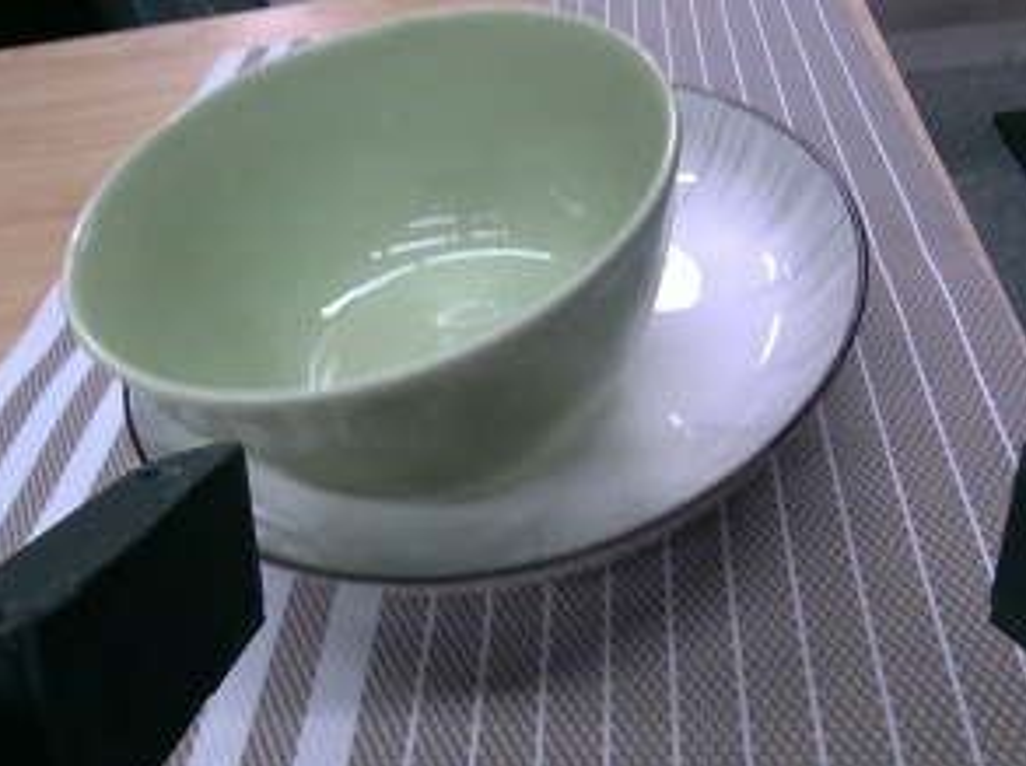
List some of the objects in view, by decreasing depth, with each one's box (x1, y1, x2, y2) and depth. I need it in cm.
- green bowl: [63, 10, 679, 493]; 21.2 cm
- white plate: [126, 91, 865, 588]; 19.8 cm

